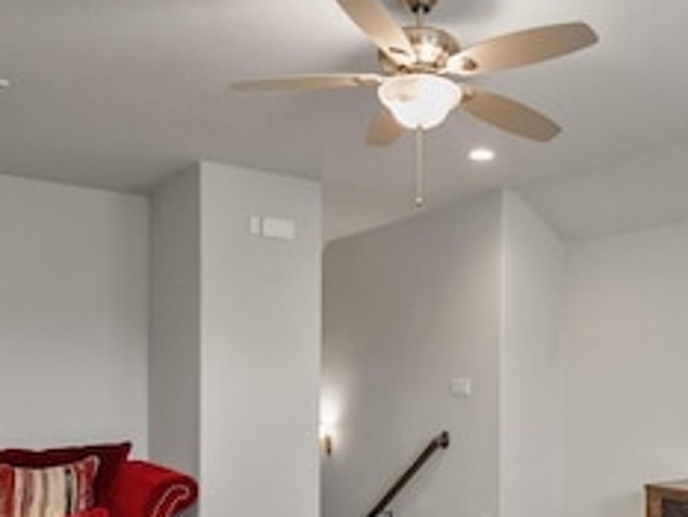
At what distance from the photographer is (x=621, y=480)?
426 cm

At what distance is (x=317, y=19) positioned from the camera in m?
2.70

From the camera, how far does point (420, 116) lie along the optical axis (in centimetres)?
239

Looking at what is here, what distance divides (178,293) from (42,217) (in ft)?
3.24

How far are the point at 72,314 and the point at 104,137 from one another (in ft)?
4.49

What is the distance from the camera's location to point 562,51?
7.03 feet

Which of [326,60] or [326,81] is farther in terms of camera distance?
[326,60]

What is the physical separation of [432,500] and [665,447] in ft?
5.59

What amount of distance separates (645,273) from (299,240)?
2108mm

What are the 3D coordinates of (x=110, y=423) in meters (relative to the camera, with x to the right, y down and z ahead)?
(-1.46, 1.10, 4.92)

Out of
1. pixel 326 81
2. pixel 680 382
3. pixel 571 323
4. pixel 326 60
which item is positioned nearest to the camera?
pixel 326 81

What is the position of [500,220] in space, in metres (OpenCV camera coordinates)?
(1.01, -0.21, 4.72)

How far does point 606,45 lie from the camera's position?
275 centimetres

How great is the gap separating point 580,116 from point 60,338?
3.36 meters

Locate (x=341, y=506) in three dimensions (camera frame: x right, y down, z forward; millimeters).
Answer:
(-7, 2108, 6068)

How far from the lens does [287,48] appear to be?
294cm

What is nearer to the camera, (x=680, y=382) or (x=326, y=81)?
(x=326, y=81)

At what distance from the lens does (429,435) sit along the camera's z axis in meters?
5.13

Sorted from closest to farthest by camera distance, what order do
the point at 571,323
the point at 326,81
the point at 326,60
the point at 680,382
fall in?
the point at 326,81 < the point at 326,60 < the point at 680,382 < the point at 571,323

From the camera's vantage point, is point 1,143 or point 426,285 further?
point 426,285

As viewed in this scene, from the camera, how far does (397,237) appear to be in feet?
18.8

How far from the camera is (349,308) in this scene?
6.22 meters

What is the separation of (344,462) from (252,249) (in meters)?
2.37
